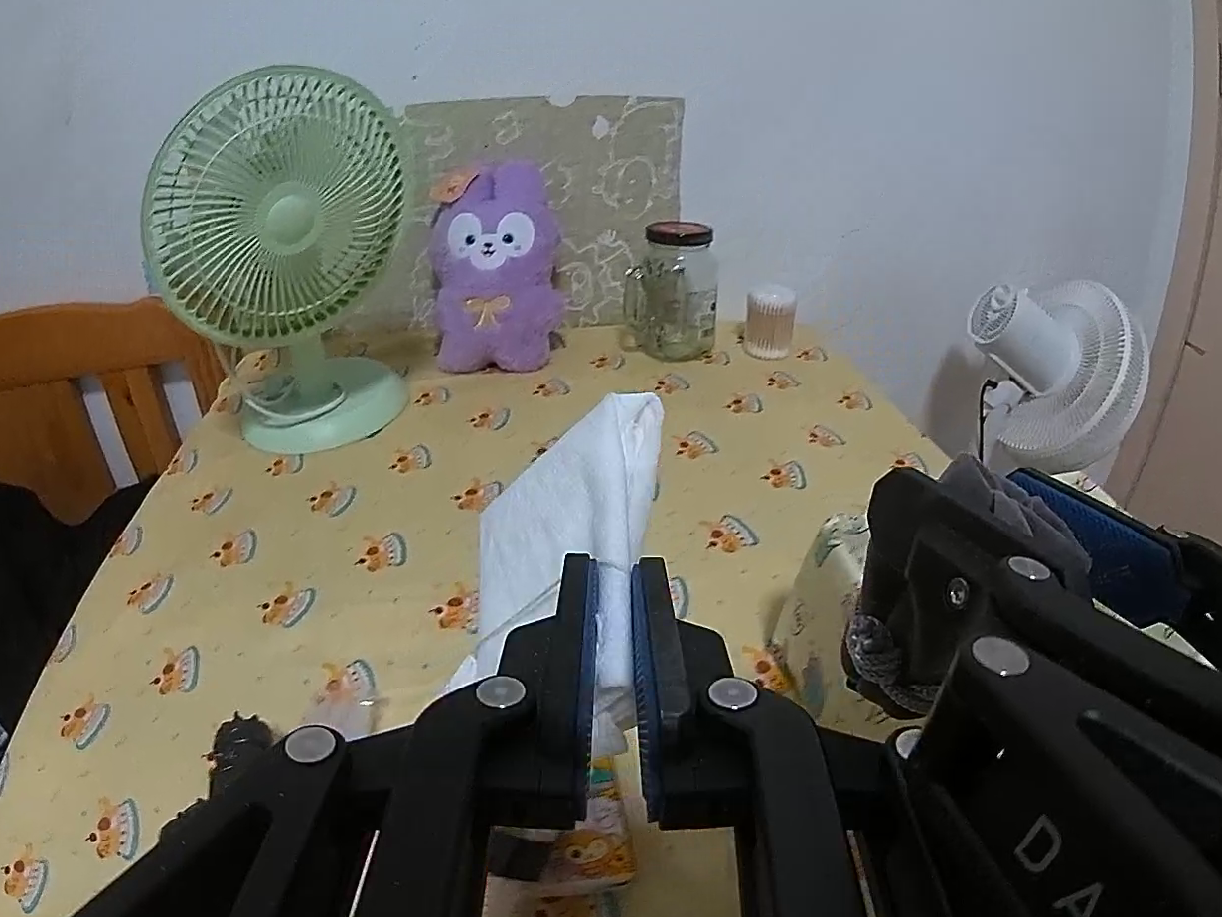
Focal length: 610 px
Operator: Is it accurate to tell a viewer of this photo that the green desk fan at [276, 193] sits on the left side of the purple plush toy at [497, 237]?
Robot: yes
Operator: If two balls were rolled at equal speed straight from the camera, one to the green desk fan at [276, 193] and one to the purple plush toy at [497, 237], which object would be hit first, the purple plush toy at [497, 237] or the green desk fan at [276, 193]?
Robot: the green desk fan
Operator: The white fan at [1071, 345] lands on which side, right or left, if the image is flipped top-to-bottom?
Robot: right
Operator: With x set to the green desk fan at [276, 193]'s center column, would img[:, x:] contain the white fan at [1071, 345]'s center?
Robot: yes
